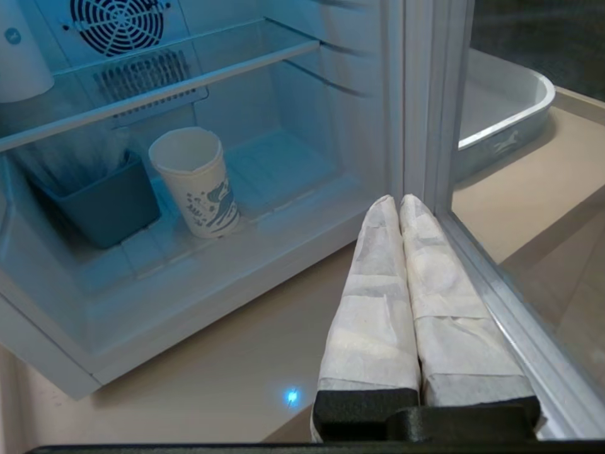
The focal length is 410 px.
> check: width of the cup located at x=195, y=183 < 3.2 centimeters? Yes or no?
no
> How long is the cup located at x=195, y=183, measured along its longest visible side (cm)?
Estimated 11.5 centimeters.
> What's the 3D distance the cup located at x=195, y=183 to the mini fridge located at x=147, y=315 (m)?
My estimate is 0.131 meters.
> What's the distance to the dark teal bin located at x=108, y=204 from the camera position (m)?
0.420 meters, roughly.
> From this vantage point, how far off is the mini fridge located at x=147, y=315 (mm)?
The depth is 380 millimeters.
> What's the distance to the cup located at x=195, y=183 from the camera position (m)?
The camera is 0.379 meters from the cup located at x=195, y=183.
